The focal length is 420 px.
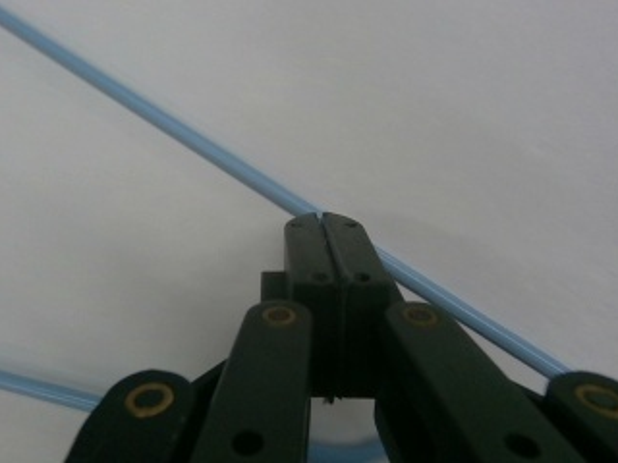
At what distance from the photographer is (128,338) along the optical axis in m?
0.119

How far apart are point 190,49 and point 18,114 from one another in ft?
0.204

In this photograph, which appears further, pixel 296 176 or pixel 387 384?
pixel 296 176

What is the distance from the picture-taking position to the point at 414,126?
0.126 m

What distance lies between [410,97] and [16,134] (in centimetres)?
12.8

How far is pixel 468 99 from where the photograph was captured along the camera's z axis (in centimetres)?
12.7

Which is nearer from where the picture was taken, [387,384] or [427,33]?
[387,384]

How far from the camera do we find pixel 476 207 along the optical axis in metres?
0.121

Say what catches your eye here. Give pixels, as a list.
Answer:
- blue hanger [163,120]

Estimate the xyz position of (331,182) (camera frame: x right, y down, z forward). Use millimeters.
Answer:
(6, -15, 125)

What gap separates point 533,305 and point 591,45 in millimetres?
79

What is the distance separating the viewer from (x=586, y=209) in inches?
4.71

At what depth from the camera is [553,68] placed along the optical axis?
0.417 feet

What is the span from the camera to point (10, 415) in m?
0.117

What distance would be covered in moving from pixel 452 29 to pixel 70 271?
0.138 m

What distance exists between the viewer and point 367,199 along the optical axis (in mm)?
123

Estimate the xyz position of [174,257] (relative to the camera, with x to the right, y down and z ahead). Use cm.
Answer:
(-4.0, 0.8, 12.3)
